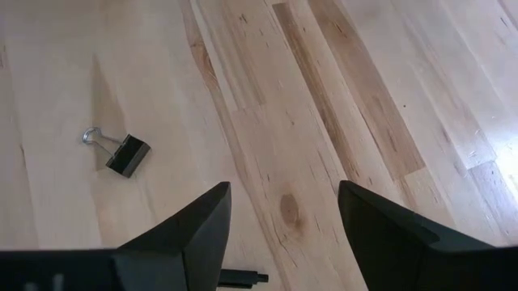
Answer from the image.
Operator: Distance from the end of the fingers to the binder clip, please. Use centimeters.
Robot: 16.4 cm.
